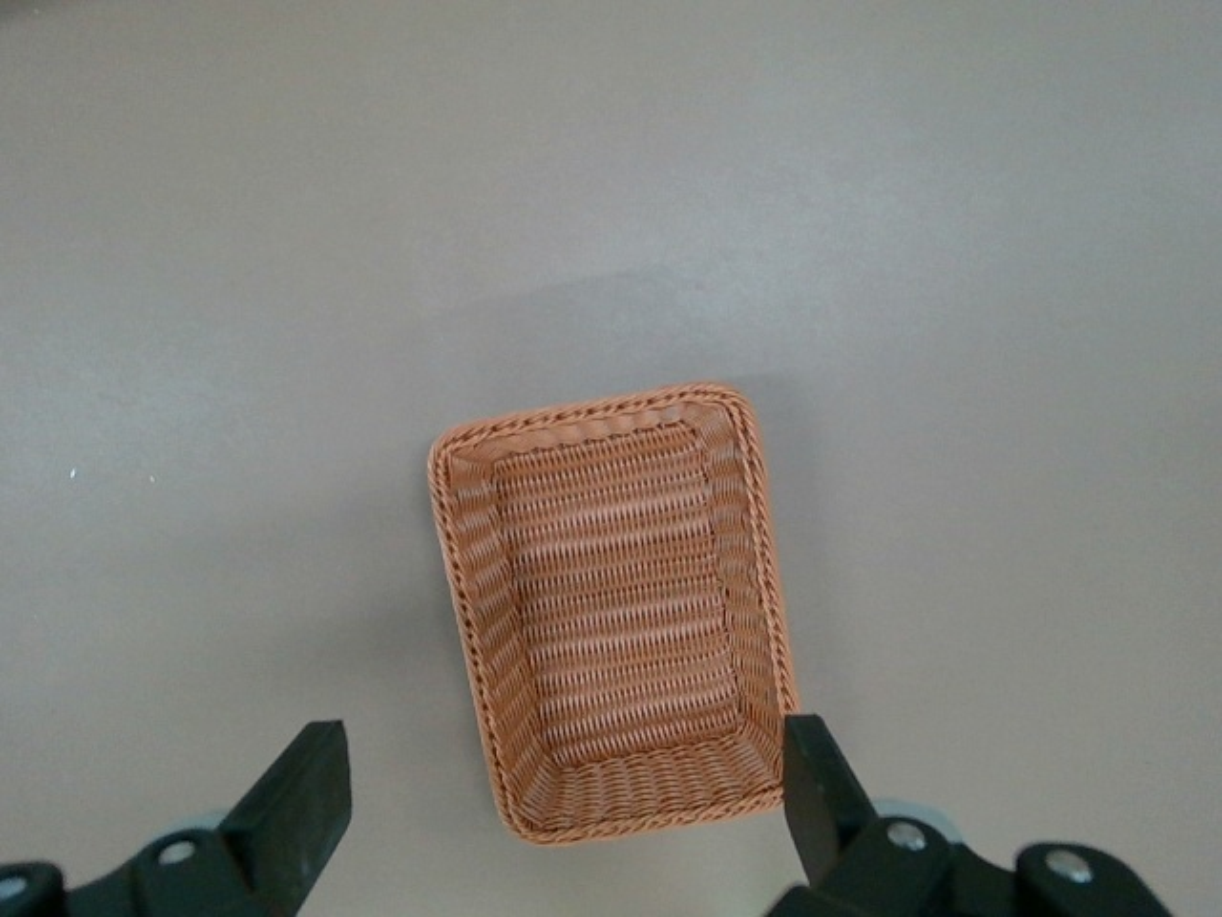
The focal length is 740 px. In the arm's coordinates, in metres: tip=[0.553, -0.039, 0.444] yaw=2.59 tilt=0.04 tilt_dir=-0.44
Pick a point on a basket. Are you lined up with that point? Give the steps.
Basket: pixel (604, 530)
Spot straight below the gripper: (617, 470)
Offset right in the image ≈ -0.011 m
Offset up in the image ≈ -0.049 m
Image right, in the arm's axes = (cos(yaw), sin(yaw)) = (cos(2.59), sin(2.59)) = (-0.852, 0.524)
Image up, in the arm's axes = (-sin(yaw), cos(yaw)) = (-0.524, -0.852)
Move = offset right × image right + offset up × image up = -0.011 × (-0.852, 0.524) + (-0.049) × (-0.524, -0.852) = (0.035, 0.036) m
Goal = tip + move = (0.553, -0.039) + (0.035, 0.036) = (0.588, -0.003) m
Distance to move = √(0.035² + 0.036²) = 0.050 m
Lined up (within 0.02 m)? 0.050 ≥ 0.02, so no
